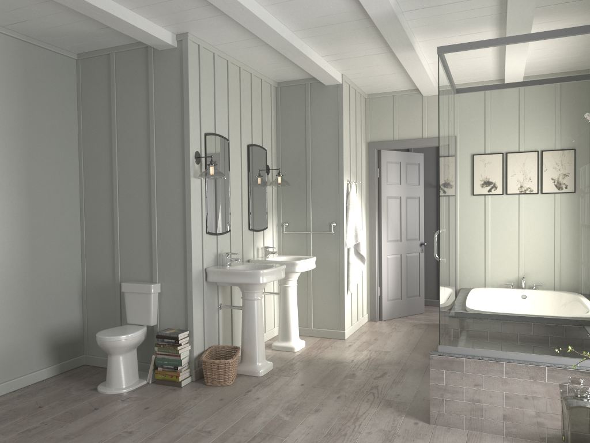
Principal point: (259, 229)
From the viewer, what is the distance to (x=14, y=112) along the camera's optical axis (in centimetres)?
396

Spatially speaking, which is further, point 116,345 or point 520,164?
point 116,345

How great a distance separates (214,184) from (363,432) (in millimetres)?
2296

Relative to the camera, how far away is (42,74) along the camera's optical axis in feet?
13.8

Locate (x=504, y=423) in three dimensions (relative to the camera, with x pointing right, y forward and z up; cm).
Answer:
(146, 303, -115)

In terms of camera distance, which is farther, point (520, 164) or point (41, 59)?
point (41, 59)

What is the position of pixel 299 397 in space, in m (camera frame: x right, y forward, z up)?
(0.29, 3.73, -1.23)

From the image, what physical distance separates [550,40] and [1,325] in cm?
414

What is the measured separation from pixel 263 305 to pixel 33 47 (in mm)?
3173

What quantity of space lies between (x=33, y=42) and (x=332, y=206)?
3.16 metres

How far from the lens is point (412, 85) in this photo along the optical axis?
582 cm

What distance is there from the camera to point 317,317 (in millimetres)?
5520

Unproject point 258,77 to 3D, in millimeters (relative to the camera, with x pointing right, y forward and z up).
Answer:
(-2, 5195, 1554)

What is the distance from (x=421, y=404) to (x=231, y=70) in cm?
323

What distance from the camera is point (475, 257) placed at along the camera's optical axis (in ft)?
10.2

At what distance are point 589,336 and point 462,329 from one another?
2.18 feet

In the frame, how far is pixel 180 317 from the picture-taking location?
4.16 meters

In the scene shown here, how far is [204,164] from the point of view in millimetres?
4242

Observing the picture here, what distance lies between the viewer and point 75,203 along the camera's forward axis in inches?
178

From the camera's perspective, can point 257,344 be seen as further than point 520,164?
Yes

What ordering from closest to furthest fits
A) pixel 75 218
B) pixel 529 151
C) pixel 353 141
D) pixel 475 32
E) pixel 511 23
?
1. pixel 529 151
2. pixel 511 23
3. pixel 475 32
4. pixel 75 218
5. pixel 353 141

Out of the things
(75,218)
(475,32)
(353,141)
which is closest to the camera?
(475,32)

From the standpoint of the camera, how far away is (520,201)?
299 cm
